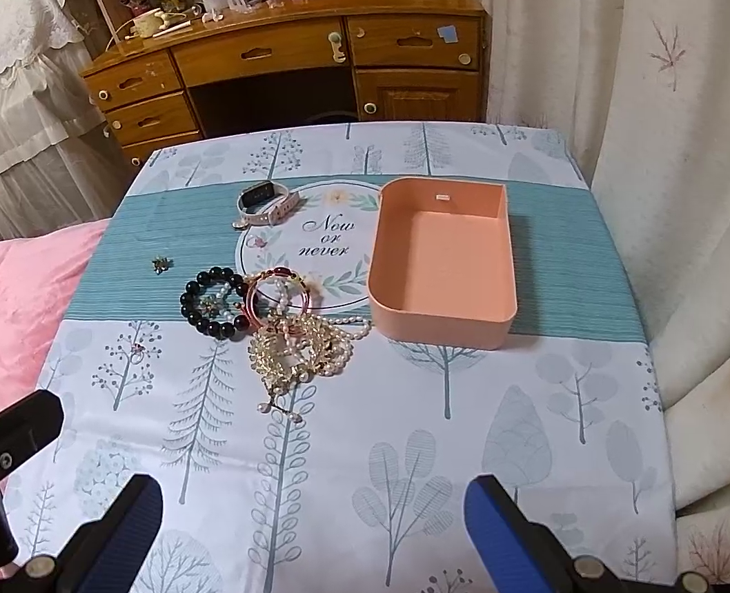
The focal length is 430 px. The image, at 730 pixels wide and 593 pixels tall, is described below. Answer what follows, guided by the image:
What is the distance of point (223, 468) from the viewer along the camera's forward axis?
31.4 centimetres

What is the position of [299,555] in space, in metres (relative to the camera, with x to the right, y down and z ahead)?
(-0.046, 0.192, 0.269)

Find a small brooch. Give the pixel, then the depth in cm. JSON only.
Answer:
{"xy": [162, 264], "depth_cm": 46.3}

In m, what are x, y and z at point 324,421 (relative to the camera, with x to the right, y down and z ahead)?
(-0.033, 0.103, 0.336)

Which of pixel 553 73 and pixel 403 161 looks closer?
pixel 403 161

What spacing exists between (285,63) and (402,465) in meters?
1.082

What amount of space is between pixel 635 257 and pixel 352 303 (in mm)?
325

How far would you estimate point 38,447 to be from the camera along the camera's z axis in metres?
0.101

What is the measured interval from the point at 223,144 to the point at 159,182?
11.9 cm

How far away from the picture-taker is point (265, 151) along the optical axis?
0.591 meters

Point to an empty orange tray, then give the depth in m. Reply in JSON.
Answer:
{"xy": [444, 260], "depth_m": 0.428}

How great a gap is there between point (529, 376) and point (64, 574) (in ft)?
1.172

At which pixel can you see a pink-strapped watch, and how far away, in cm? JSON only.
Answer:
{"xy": [268, 205], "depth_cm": 51.0}

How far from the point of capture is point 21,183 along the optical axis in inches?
47.09

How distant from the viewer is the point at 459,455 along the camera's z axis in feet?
1.018

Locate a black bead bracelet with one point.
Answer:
[212, 302]

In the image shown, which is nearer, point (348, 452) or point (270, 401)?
point (348, 452)

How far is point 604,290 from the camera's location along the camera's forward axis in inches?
15.69

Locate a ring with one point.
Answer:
[138,352]

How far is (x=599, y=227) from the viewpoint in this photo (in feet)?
1.490

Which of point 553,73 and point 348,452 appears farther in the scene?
point 553,73

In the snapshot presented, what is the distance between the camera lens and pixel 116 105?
1105 mm
